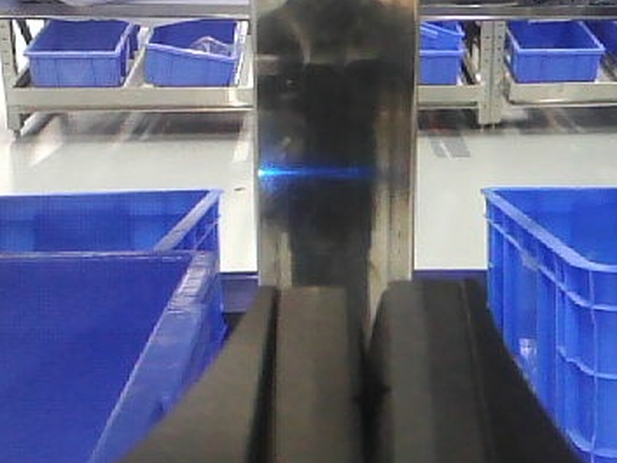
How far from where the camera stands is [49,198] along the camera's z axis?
987mm

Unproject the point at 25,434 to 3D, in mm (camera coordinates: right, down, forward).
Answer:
(-172, 122, 569)

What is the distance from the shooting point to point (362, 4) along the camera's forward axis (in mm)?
257

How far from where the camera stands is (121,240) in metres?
0.964

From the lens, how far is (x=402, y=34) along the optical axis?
0.255m

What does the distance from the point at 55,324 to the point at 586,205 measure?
2.024 ft

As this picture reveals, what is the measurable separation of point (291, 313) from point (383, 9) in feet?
0.544

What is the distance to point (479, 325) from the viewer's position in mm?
106

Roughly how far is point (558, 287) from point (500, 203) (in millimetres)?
232

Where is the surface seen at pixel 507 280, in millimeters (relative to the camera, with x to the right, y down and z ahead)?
(191, 47, 832)

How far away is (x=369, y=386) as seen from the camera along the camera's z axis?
10.0cm

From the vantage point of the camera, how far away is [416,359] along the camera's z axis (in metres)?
0.099

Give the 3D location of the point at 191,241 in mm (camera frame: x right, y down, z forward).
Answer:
(-98, 8, 753)

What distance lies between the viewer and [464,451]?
85mm

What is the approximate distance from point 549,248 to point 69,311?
1.150 ft

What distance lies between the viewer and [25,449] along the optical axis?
0.572m

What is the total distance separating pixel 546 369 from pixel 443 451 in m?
0.644
